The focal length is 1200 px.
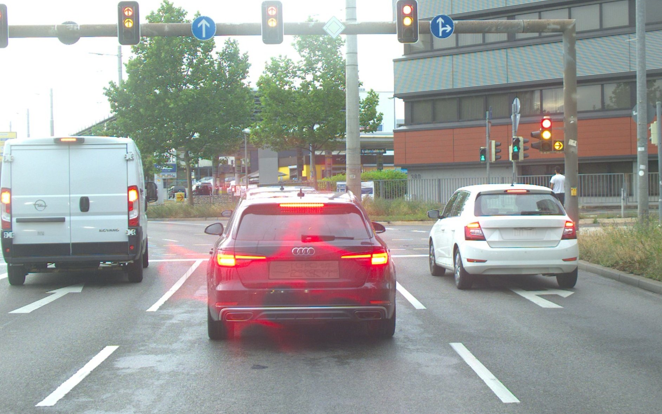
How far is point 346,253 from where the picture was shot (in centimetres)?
1071

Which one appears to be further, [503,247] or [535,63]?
[535,63]

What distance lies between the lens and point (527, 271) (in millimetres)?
16152

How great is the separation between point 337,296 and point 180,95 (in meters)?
49.7

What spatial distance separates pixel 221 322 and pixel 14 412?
300 centimetres

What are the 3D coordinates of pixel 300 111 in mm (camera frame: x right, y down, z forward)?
(-1350, -4151, 52559)

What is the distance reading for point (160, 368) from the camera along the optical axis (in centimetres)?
1004

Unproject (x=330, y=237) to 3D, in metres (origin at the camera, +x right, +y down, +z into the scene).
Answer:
(-0.01, 0.26, 10.59)

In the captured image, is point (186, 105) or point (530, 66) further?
point (530, 66)

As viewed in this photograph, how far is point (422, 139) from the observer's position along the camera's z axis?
221ft

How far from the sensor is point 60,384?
29.7 feet

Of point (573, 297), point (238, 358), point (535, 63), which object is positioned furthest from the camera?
point (535, 63)

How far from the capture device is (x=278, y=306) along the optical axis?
34.8 feet

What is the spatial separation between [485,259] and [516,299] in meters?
0.70

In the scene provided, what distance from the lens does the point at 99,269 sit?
18.6 meters

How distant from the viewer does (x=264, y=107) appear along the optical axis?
210ft

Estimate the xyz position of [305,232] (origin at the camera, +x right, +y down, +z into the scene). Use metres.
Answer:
(-0.23, 0.22, 10.60)

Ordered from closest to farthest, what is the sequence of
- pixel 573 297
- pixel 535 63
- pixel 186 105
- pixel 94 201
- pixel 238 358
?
pixel 238 358 → pixel 573 297 → pixel 94 201 → pixel 186 105 → pixel 535 63

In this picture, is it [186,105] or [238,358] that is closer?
[238,358]

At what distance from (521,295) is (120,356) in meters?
6.82

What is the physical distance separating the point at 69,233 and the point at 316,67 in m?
36.1

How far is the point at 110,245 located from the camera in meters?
17.7

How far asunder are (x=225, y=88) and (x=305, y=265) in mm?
49886
